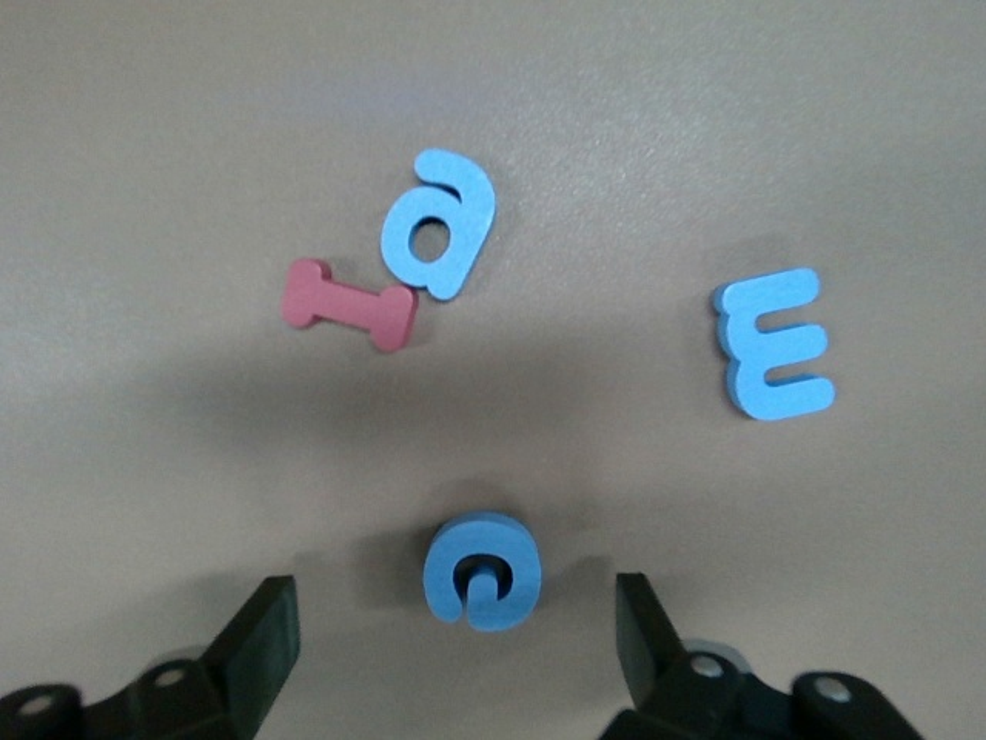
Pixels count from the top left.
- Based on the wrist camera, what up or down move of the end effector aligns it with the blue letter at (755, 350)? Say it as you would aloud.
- seven centimetres up
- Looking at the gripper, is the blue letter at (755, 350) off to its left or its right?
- right
